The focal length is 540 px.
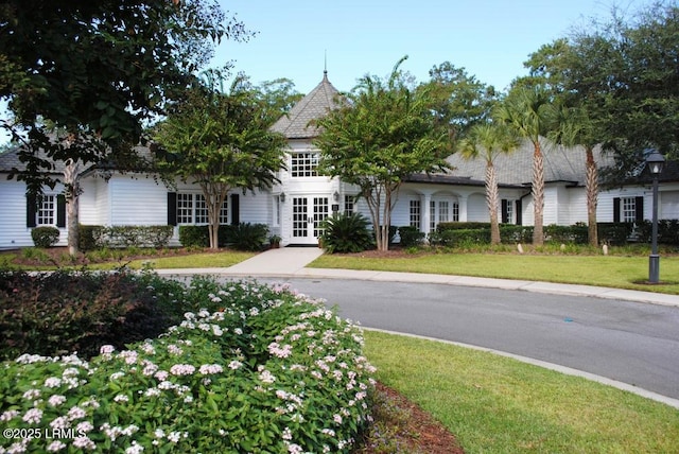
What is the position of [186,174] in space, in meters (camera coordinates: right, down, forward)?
(-6.34, -2.17, 22.14)

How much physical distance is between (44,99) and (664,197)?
3196cm

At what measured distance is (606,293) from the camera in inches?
528

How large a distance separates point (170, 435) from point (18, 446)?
0.65 metres

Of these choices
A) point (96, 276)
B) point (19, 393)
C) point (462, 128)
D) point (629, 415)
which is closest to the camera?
point (19, 393)

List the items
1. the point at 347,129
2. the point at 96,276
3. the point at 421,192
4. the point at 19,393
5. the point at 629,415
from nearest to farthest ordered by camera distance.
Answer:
the point at 19,393 < the point at 629,415 < the point at 96,276 < the point at 347,129 < the point at 421,192

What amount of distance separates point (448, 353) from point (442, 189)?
23885 mm

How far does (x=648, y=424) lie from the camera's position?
4.92 m

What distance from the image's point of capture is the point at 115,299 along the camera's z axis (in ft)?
14.6

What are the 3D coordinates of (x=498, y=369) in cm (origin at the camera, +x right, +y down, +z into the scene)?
(193, 174, 653)

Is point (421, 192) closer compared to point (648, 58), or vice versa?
point (648, 58)

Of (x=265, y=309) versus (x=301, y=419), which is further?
(x=265, y=309)

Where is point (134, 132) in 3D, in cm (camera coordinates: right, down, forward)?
(-175, -81, 457)

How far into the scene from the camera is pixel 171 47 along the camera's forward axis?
5.00 metres

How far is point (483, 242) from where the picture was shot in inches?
1067

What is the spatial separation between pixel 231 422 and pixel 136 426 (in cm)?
51

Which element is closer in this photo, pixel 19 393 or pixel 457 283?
pixel 19 393

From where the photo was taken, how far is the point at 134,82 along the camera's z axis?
445 centimetres

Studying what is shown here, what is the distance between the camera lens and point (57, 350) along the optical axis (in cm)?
405

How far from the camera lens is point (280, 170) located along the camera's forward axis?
27188mm

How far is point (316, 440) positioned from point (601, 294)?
12077 mm

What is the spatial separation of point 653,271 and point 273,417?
1488 cm

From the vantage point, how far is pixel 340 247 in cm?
2328
